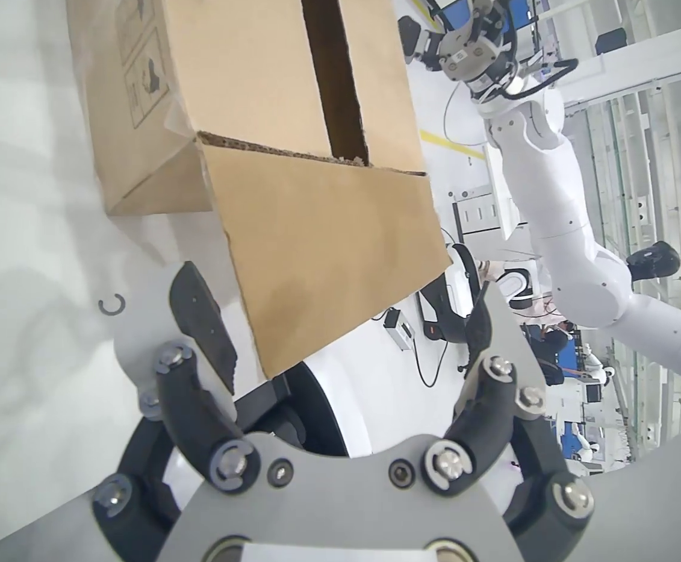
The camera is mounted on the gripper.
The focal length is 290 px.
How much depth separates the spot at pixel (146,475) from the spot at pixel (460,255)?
About 200.6 centimetres further away.
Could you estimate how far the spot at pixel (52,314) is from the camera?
Roughly 20.0 centimetres.
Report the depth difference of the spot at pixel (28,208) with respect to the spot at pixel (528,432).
Around 11.6 centimetres deeper.
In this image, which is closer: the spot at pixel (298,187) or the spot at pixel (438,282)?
Pretty sure it's the spot at pixel (298,187).
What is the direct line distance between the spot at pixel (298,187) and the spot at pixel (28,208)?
Approximately 19.9 centimetres.
